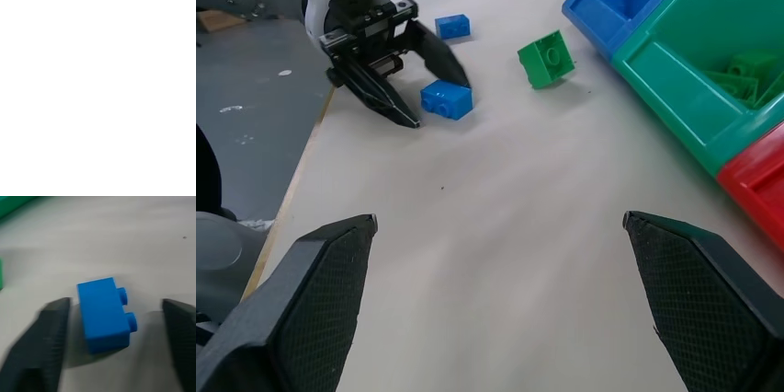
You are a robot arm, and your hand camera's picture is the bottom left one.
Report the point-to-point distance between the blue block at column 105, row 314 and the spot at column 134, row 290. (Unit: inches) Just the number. 0.9
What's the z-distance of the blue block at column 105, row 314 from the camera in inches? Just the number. 3.9
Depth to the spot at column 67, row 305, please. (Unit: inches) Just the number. 4.0
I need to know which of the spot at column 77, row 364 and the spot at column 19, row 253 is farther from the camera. spot at column 19, row 253
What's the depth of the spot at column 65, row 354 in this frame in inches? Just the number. 3.8
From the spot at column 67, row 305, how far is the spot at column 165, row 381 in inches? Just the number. 2.2
